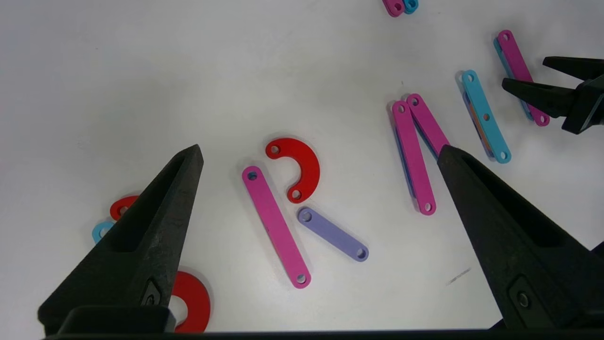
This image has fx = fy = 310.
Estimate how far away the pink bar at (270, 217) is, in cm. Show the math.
Physical span: about 13.1 cm
Edges: (247, 167), (304, 287)
Span in pixels = sqrt((304 - 247)^2 + (287 - 167)^2) = 133 px
Depth = focal length * physical span / span in pixels = 310 * 13.1 / 133 = 30.5 cm
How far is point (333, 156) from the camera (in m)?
0.326
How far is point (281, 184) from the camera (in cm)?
31.2
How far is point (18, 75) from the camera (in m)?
0.271
